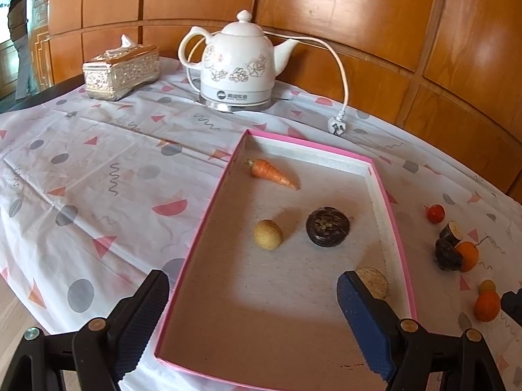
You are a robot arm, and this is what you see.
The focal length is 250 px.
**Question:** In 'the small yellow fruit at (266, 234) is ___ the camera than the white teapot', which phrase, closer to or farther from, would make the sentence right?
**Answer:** closer to

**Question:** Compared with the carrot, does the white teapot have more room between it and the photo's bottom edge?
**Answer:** yes

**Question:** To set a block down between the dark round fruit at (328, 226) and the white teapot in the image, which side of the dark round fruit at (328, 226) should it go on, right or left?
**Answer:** left

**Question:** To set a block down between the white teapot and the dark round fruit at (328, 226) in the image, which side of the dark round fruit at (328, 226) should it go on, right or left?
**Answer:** left

